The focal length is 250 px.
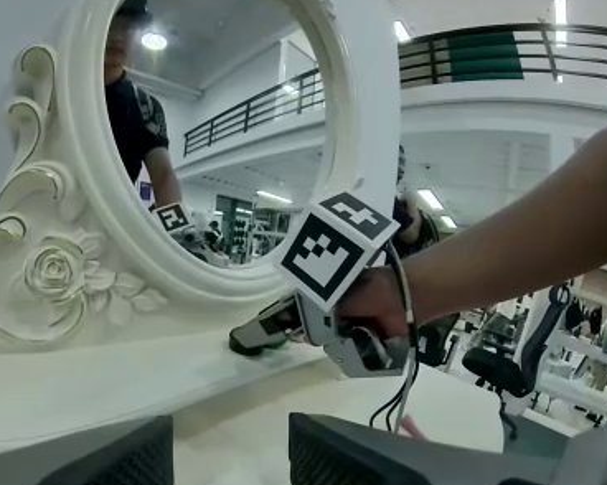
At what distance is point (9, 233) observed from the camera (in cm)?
13.2

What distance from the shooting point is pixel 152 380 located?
7.22 inches

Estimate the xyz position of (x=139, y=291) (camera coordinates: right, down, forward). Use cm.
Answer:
(-19.3, 5.3, 25.0)

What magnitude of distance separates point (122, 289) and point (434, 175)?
4.674 meters

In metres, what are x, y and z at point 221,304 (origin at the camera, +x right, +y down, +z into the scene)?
(-0.114, 0.087, 0.333)

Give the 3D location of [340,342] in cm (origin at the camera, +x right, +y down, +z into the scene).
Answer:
(3.8, 9.1, 22.6)

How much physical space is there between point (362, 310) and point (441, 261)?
81mm

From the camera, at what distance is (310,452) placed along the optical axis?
6.9 centimetres

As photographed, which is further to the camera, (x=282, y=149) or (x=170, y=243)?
(x=282, y=149)

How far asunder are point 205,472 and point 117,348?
0.175m

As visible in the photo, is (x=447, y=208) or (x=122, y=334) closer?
(x=122, y=334)

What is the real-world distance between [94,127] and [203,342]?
28.9cm

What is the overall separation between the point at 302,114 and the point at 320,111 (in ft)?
0.987

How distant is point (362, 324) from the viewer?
227 millimetres

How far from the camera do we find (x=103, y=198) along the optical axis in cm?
20.1

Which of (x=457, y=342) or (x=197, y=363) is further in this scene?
(x=457, y=342)

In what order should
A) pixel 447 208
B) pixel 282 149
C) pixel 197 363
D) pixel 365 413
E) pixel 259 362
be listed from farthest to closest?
pixel 447 208 → pixel 282 149 → pixel 365 413 → pixel 259 362 → pixel 197 363

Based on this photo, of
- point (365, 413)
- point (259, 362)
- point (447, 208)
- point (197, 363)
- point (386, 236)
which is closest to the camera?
point (386, 236)

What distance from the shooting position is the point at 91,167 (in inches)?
7.45

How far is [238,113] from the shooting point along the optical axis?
13.794 feet

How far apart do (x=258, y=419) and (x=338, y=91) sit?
649mm

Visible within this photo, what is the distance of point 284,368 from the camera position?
295 mm

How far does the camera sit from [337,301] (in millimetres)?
199
